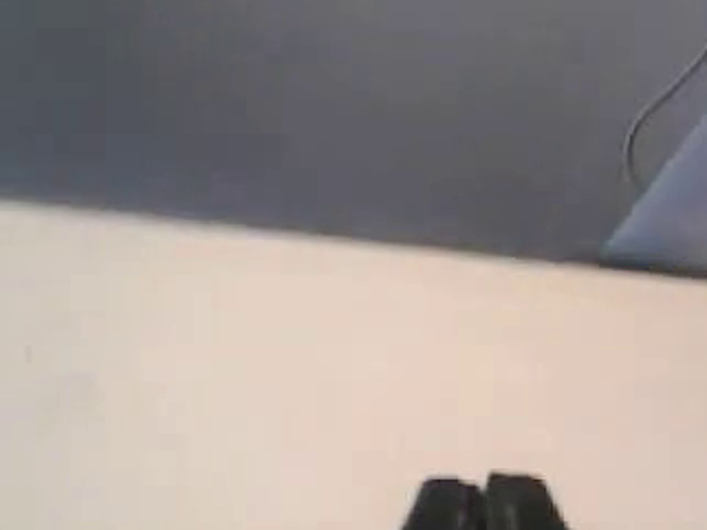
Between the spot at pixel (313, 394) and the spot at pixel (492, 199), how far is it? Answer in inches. About 20.8 inches.
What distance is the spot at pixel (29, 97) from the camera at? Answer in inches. About 33.9 inches.
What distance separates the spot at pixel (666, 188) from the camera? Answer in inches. About 37.9 inches.
